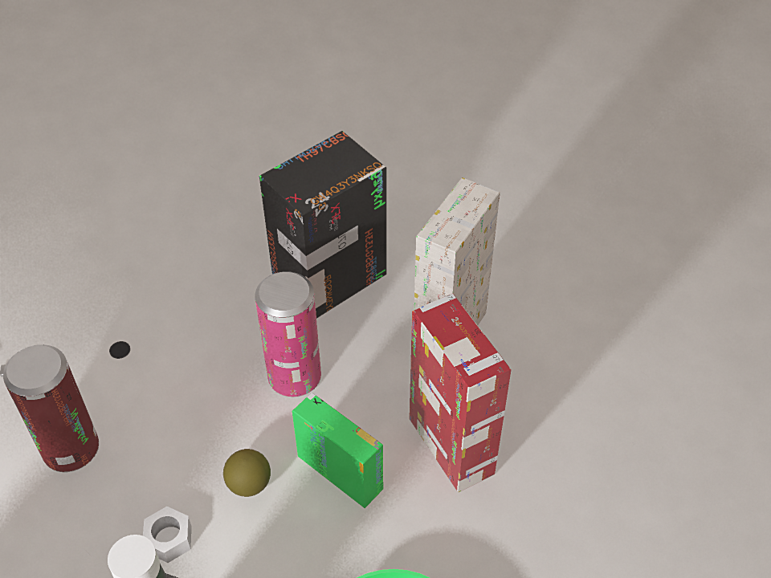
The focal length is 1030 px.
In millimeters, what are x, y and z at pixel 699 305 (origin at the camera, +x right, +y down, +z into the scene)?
(330, 17, 1078)

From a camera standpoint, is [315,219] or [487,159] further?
[487,159]

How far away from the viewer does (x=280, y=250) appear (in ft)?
3.392

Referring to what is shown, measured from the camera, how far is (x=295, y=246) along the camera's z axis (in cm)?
99.6

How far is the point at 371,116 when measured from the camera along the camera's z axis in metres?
1.273

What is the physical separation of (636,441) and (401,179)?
418 millimetres

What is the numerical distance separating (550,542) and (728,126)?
24.25 inches

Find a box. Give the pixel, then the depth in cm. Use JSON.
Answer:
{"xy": [457, 391], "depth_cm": 83.5}

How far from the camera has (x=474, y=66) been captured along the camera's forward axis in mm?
1336

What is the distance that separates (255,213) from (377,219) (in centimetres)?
19.6

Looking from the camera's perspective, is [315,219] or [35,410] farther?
[315,219]

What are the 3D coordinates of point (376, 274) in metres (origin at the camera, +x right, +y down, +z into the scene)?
(-0.010, -0.016, 1.092)

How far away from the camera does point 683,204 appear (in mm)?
1174

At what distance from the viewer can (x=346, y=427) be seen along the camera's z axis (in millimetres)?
890

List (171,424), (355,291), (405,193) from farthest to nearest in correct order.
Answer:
(405,193) → (355,291) → (171,424)

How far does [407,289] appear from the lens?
1094 mm

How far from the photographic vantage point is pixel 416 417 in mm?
965

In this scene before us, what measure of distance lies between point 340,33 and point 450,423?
69.0 centimetres
